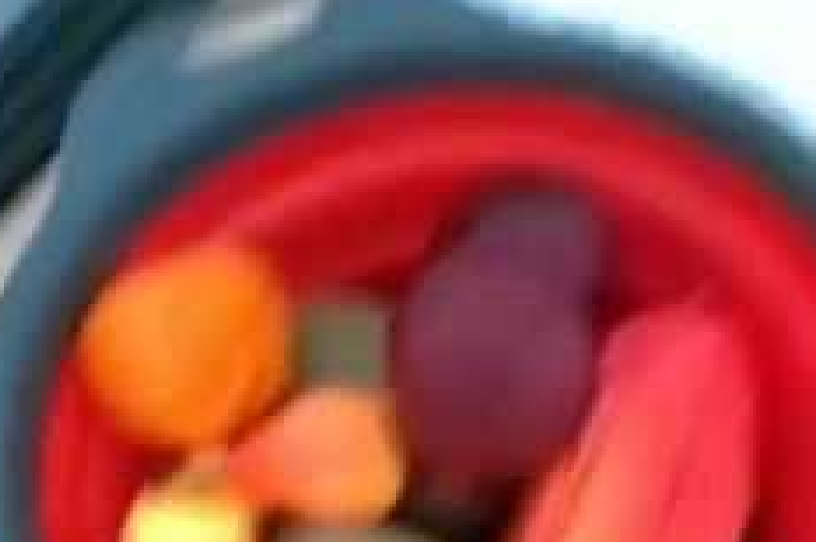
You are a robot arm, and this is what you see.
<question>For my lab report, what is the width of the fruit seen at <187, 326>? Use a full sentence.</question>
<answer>To grasp the fruit seen at <187, 326>, the gripper must open about 4.4 centimeters.</answer>
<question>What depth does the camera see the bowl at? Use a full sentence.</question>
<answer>The depth of the bowl is 26.7 centimeters.</answer>
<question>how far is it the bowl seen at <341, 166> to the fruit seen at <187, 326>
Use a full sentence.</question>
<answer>The bowl seen at <341, 166> and the fruit seen at <187, 326> sit about 5.7 centimeters from each other.</answer>
